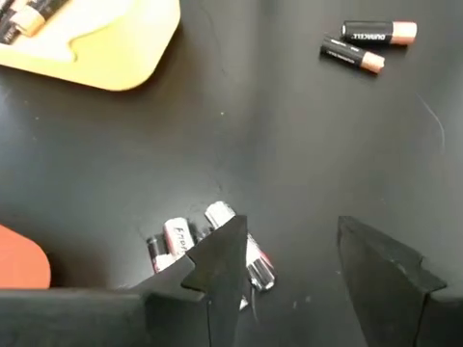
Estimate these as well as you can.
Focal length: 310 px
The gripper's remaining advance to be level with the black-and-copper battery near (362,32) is 6 inches.
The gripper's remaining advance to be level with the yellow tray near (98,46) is 4 inches.
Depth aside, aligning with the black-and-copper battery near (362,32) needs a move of 2 inches right and 3 inches up.
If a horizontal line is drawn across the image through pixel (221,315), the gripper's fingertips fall above it.
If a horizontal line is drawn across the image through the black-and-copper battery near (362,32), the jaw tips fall below it.
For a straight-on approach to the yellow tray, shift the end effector 4 inches left and 3 inches up.
